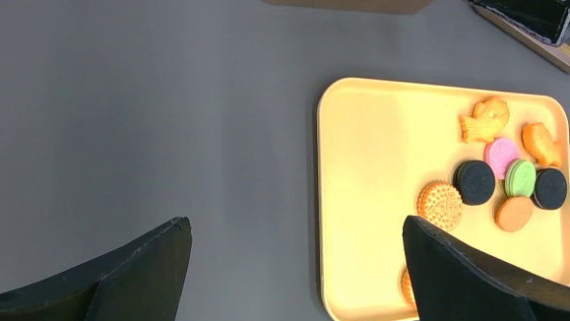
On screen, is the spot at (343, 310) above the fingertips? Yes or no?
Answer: No.
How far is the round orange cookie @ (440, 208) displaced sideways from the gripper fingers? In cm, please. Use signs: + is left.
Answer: -13.8
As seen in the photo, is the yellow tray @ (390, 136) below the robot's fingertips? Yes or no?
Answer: No.
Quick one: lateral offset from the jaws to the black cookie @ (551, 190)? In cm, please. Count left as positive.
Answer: -27.8
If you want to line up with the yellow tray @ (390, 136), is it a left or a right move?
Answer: right
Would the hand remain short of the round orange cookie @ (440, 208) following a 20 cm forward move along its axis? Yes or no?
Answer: No.
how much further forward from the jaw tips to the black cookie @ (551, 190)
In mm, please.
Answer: 176
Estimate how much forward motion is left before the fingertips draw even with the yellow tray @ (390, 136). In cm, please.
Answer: 18.2
